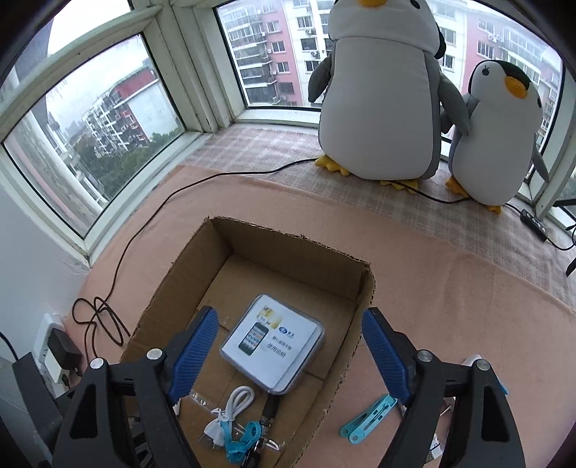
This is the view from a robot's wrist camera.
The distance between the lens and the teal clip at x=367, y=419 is 13.0 cm.
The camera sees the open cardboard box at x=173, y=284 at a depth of 19.2 cm.
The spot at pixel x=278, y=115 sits 41.5 cm from the camera.
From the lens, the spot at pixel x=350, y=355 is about 13.0 cm away.
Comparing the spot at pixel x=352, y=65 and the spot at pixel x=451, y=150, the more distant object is the spot at pixel x=451, y=150.
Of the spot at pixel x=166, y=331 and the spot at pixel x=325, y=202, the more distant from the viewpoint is the spot at pixel x=325, y=202.
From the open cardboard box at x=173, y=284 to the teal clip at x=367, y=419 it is 21.0 cm.
